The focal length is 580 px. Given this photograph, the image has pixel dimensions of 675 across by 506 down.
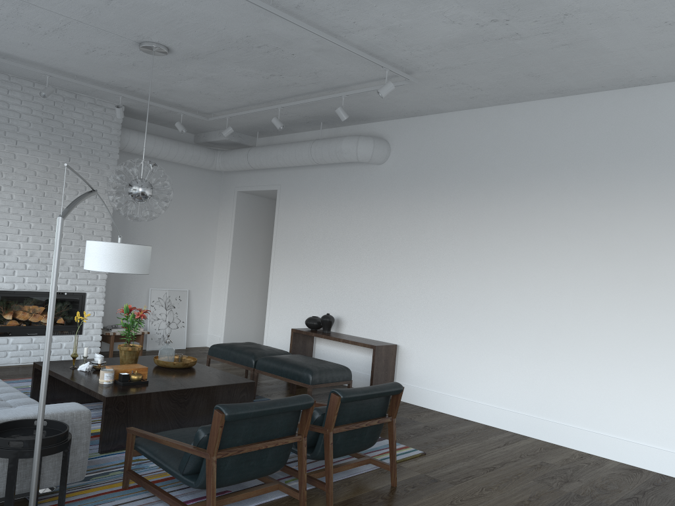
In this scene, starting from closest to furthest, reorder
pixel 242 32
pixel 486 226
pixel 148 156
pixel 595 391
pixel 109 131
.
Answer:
pixel 242 32 < pixel 595 391 < pixel 486 226 < pixel 109 131 < pixel 148 156

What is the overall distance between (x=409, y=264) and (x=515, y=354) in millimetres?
1570

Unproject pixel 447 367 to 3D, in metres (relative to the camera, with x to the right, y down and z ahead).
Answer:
(1.16, 1.21, 6.16)

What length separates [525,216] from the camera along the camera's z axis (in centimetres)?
570

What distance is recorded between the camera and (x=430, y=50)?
4672 mm

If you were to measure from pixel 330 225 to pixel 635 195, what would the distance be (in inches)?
143

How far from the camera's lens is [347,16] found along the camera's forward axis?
4170 mm

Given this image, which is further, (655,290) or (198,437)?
(655,290)

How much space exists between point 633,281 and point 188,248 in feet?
20.1

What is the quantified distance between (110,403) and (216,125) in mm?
4905

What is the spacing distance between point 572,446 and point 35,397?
468 centimetres

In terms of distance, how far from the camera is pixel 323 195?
300 inches

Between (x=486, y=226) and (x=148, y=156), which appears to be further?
(x=148, y=156)

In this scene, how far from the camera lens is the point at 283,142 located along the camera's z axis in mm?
8265

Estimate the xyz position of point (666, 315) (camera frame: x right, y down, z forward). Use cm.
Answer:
(269, 51, 479)

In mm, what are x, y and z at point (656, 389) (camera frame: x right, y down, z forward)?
(2620, 1117, 4796)

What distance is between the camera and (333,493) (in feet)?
12.2

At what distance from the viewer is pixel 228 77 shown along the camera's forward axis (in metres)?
5.85

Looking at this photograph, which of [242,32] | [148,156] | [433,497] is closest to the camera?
[433,497]

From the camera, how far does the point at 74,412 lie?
3.18 meters

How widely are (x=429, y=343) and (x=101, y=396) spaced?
349 cm

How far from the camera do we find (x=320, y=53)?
4946mm

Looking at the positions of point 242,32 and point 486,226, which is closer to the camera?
point 242,32
